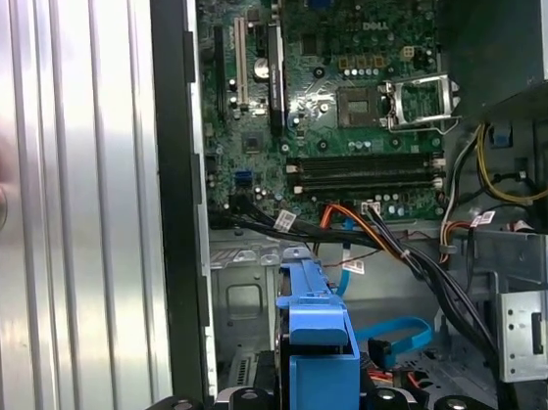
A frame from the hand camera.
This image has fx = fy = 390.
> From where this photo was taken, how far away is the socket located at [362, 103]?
400 millimetres
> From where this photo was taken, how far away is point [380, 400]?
110 millimetres
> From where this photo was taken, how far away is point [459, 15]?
370 millimetres
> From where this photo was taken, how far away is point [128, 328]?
409 millimetres
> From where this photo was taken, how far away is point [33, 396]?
404 millimetres
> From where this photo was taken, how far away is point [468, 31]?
356 millimetres
